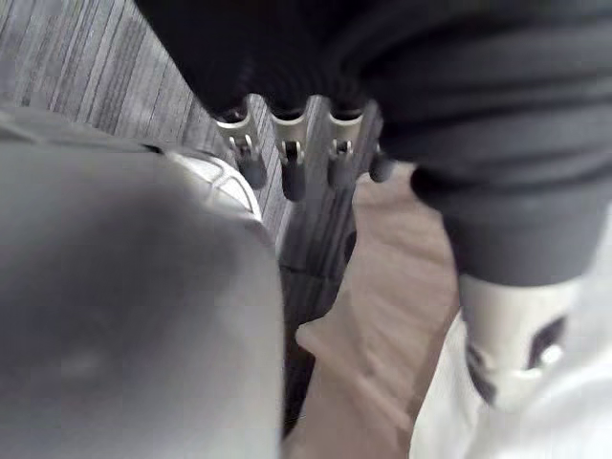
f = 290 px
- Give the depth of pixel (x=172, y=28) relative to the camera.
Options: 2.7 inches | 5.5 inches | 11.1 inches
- 2.7 inches
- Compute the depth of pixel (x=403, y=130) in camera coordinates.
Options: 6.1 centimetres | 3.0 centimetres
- 6.1 centimetres
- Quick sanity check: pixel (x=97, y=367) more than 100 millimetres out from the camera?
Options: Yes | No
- No
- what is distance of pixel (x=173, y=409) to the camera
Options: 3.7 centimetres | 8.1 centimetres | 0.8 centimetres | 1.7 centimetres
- 8.1 centimetres
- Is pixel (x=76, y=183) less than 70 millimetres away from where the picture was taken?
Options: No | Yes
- No
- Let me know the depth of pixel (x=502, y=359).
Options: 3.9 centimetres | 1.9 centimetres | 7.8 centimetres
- 7.8 centimetres
